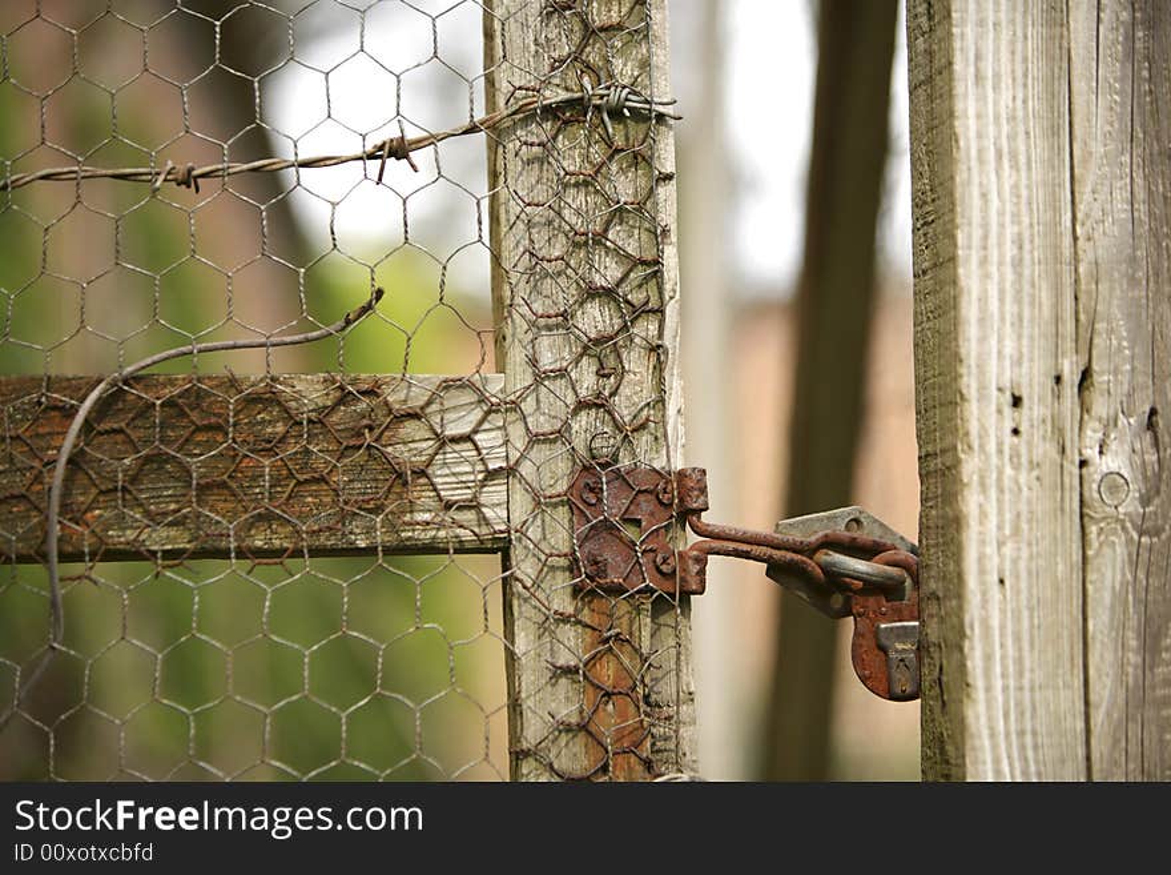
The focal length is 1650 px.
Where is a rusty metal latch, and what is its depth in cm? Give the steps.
Position in the image: (791, 557)
Opposite edges: (570, 501), (918, 613)
Size in the image = √((918 - 570)² + (613 - 501)²) = 366 px
Actual size ≈ 15.1 cm
Depth = focal length × actual size / size in the image = 1650 × 15.1 / 366 = 68.1 cm
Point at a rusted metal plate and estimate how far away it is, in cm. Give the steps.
Position in the image: (628, 532)
Opposite edges: (590, 468), (664, 591)
Size in the image = √((664 - 590)² + (591 - 468)²) = 144 px
Actual size ≈ 5.9 cm
Depth = focal length × actual size / size in the image = 1650 × 5.9 / 144 = 67.6 cm
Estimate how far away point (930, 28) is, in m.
0.659
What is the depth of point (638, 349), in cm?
68.8
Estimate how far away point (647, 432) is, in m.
0.685
